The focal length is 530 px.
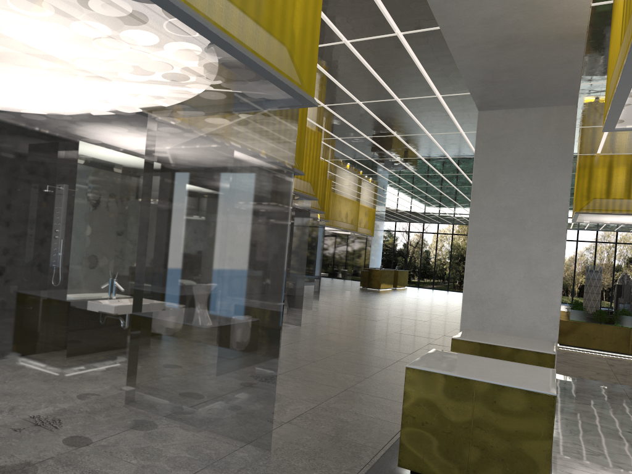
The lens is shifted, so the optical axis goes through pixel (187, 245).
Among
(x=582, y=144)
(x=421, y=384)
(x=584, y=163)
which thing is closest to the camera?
(x=421, y=384)

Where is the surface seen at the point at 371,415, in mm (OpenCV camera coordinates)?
(2617, 2429, 7524)

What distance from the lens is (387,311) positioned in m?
23.1

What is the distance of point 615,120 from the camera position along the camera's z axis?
20.7 ft

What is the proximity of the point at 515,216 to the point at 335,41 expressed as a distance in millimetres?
4905

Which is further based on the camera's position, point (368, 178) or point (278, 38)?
point (368, 178)

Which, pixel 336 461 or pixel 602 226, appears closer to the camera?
pixel 336 461

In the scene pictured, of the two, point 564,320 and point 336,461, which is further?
point 564,320

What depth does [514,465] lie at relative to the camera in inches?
192

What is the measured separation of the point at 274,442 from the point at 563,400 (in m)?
6.56

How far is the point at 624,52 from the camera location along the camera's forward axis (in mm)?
4822

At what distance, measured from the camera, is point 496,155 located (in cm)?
1036

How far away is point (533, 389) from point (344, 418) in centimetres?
285

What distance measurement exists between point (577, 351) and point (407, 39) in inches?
490

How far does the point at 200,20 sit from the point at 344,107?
10.0 m

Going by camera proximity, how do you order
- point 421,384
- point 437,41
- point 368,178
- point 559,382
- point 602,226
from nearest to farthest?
point 421,384 → point 437,41 → point 559,382 → point 368,178 → point 602,226

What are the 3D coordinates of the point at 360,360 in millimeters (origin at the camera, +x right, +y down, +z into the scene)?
(3750, 2514, 11505)

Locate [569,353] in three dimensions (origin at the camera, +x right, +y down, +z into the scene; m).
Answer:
(11.01, 3.13, 15.20)

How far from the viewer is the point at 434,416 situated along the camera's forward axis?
5.28 meters

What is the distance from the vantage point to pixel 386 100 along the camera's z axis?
12181mm

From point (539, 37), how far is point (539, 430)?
5215 mm

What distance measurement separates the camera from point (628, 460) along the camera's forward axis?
6.55m

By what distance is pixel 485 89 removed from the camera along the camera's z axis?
924cm
